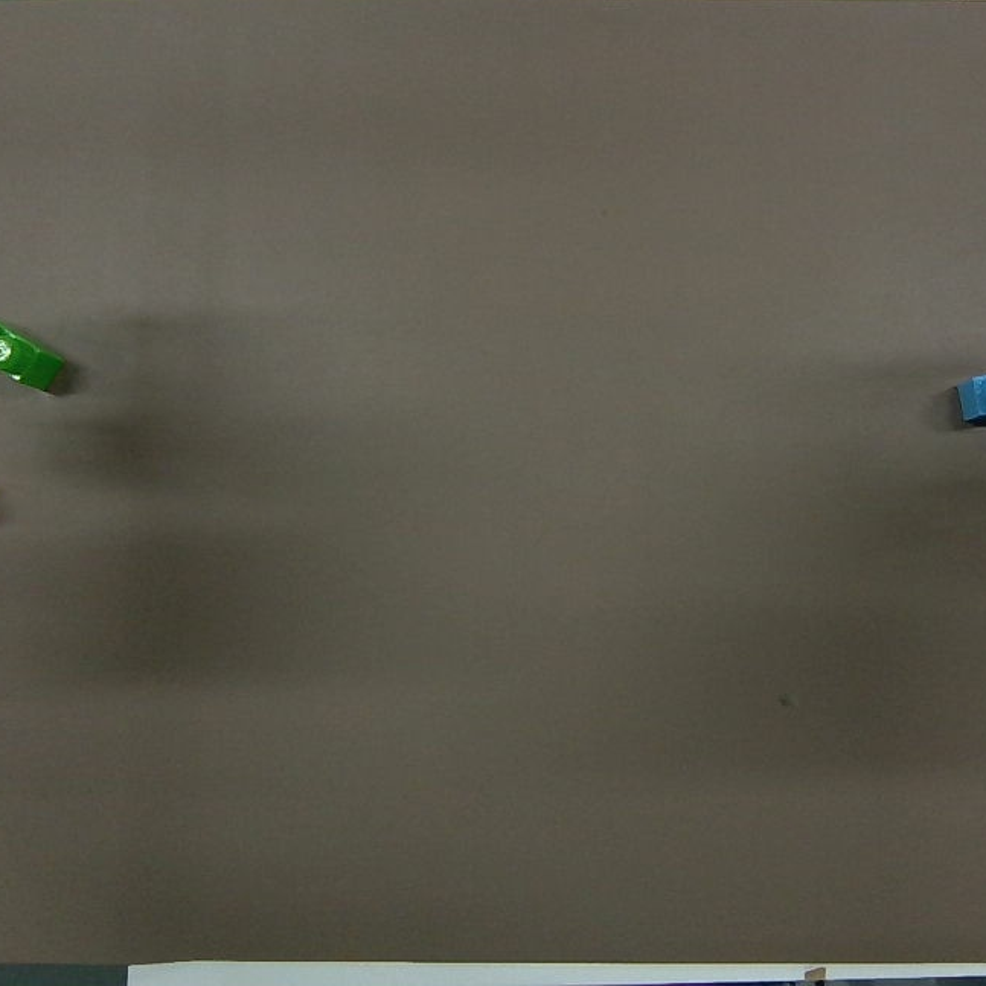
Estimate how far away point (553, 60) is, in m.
0.89
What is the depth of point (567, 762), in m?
0.83
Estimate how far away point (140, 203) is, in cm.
87.7
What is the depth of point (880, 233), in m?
0.88
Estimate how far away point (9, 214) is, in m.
0.88
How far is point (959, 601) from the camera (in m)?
0.84
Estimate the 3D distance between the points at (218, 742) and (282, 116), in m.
0.52
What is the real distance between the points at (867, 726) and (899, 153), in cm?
47.6
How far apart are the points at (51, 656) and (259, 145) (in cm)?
45.2
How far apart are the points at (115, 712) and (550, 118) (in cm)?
60.0
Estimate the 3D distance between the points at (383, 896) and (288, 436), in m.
0.37
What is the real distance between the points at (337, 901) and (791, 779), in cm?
37.0
